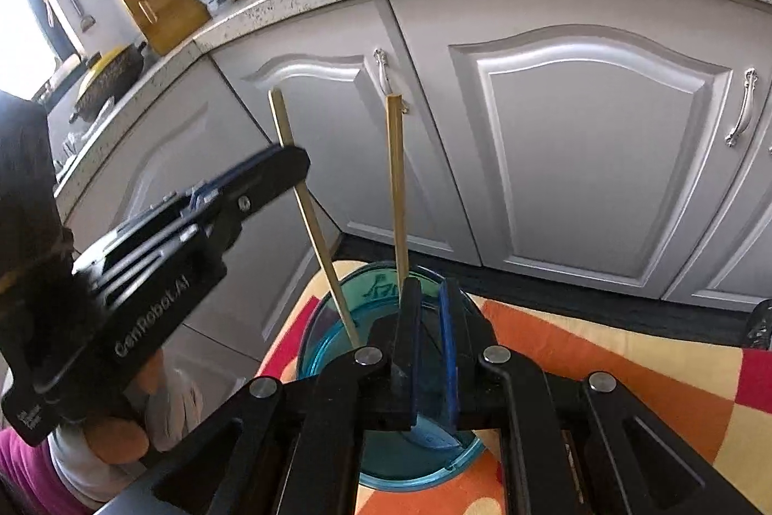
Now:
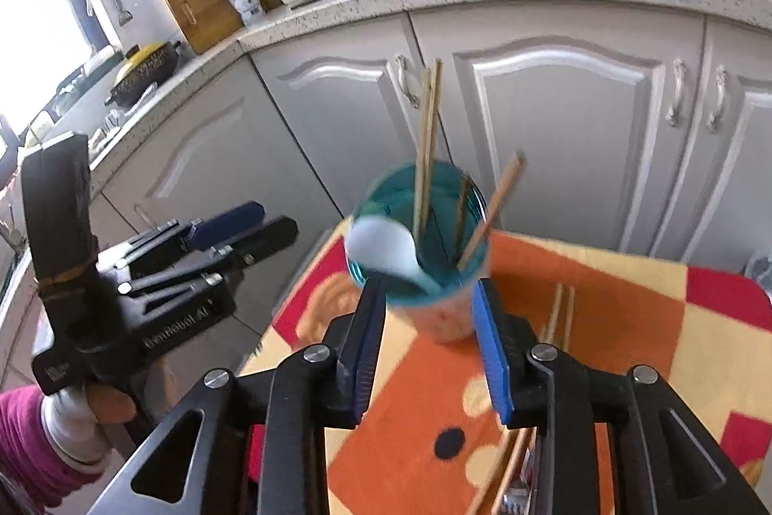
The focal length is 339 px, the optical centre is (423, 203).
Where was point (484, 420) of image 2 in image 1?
out of view
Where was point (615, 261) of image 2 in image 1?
[659, 350]
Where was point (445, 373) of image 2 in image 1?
[441, 493]
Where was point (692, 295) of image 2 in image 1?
[743, 391]
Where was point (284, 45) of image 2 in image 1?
[243, 42]
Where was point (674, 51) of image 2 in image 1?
[745, 57]
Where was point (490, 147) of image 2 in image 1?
[500, 160]
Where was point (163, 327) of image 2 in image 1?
on the gripper
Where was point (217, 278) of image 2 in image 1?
moved
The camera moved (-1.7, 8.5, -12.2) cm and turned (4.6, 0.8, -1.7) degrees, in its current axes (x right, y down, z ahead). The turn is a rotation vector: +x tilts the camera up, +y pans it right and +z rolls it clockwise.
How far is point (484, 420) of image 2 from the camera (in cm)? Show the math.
Match in image 1: out of view, so can't triangulate
Depth ≈ 26.0 cm
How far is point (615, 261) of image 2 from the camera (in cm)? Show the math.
Match in image 1: (659, 350)
Lens distortion: too large to triangulate
Depth ≈ 32.8 cm
